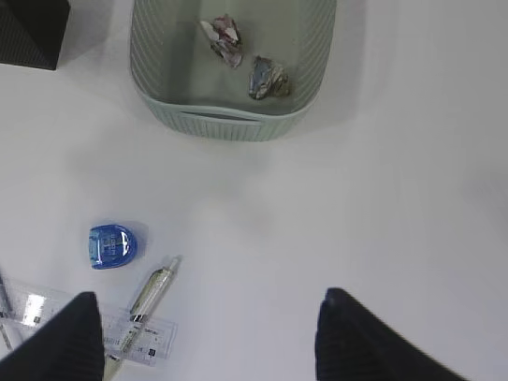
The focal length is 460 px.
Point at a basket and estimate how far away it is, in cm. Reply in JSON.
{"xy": [188, 88], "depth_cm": 43.8}
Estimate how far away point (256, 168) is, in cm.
42.2
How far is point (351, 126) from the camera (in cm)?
42.8
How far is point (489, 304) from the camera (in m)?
0.393
